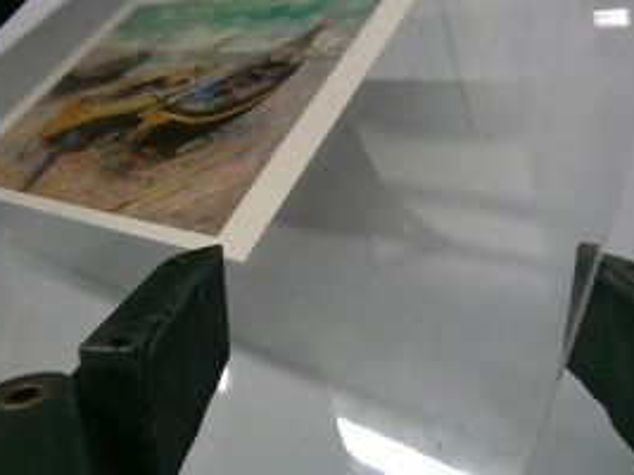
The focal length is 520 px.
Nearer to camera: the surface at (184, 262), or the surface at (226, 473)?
The surface at (184, 262)
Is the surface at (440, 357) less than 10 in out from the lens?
Yes
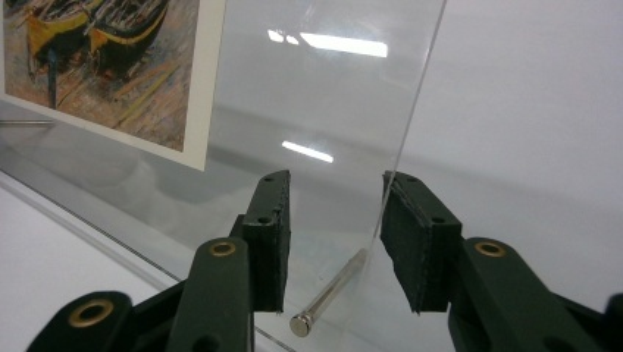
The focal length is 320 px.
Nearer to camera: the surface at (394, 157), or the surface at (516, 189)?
The surface at (516, 189)
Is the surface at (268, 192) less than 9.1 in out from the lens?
Yes
